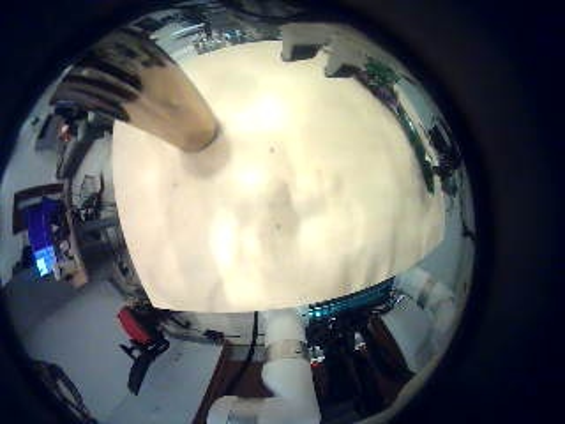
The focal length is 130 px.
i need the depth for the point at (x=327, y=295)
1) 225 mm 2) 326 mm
1

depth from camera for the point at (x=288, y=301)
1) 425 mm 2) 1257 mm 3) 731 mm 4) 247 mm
4

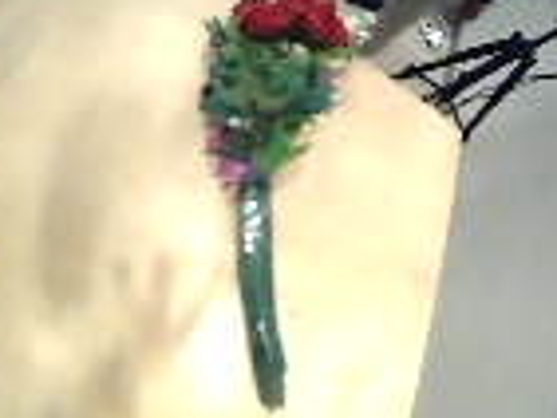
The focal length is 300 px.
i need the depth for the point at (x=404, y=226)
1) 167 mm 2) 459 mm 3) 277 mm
2

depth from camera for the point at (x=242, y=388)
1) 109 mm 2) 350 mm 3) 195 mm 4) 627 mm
2

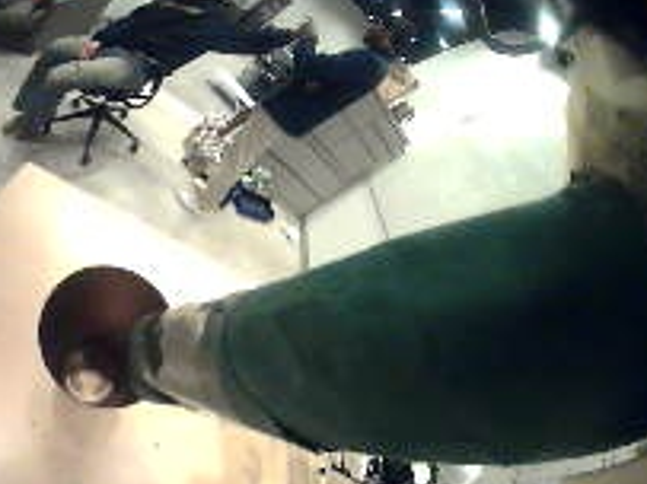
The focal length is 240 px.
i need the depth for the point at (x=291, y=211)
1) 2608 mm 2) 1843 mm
1

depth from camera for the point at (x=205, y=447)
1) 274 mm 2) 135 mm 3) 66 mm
1

